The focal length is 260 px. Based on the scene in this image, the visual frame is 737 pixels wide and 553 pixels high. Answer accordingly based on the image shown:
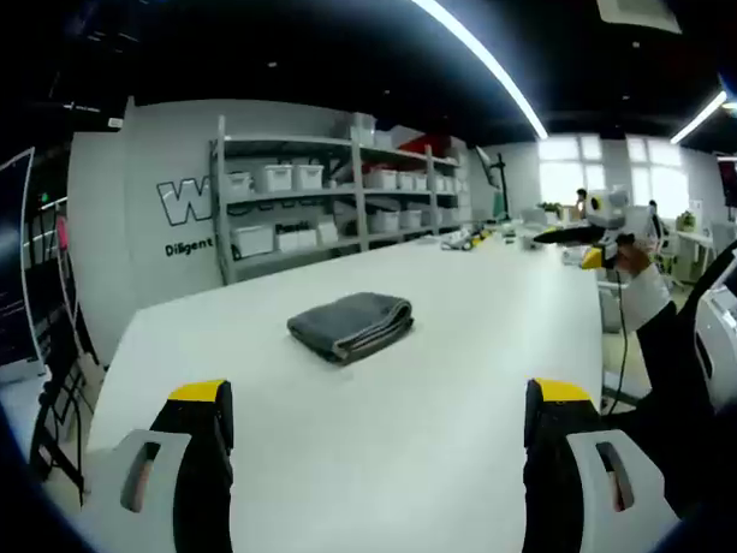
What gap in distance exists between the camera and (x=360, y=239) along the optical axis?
2855 mm

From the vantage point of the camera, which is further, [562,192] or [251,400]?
[562,192]

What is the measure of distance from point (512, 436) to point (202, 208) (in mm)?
2860

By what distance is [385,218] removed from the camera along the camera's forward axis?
3.284 metres

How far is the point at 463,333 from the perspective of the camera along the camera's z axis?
0.432 meters

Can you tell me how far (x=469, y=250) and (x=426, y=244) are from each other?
39.2 cm

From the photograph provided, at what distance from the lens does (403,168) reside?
405.0cm

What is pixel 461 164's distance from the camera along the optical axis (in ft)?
15.154

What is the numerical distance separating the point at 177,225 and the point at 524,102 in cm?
468.1

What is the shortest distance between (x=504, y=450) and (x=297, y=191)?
2410mm

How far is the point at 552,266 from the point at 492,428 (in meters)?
0.816

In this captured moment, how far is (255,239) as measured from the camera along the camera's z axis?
2285 mm

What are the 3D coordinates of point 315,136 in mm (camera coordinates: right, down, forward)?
(-720, -1870, 3013)

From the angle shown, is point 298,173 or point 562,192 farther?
point 562,192

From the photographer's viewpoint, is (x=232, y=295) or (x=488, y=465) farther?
(x=232, y=295)

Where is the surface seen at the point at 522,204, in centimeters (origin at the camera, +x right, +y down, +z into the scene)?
(329.7, -152.8, 462.3)

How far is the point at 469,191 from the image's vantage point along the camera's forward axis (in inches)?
197.07

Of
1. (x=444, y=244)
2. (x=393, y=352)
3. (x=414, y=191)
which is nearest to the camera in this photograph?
(x=393, y=352)

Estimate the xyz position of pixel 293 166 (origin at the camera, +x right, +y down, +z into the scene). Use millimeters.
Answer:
(-726, -1059, 2241)

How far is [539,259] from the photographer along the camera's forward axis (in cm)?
91.1

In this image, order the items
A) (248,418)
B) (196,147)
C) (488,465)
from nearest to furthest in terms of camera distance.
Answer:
(488,465), (248,418), (196,147)

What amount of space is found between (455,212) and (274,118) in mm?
3475

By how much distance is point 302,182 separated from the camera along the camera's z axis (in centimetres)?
227.6
